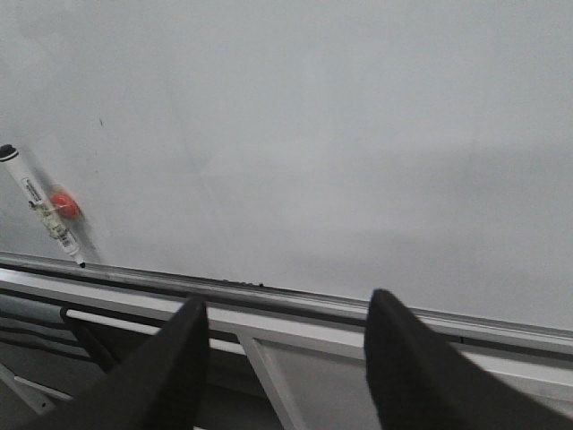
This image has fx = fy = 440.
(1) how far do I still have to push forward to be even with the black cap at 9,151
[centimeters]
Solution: 25.7 centimeters ahead.
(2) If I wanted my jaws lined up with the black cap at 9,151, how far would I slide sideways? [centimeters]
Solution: 22.5 centimeters left to line up with the black cap at 9,151.
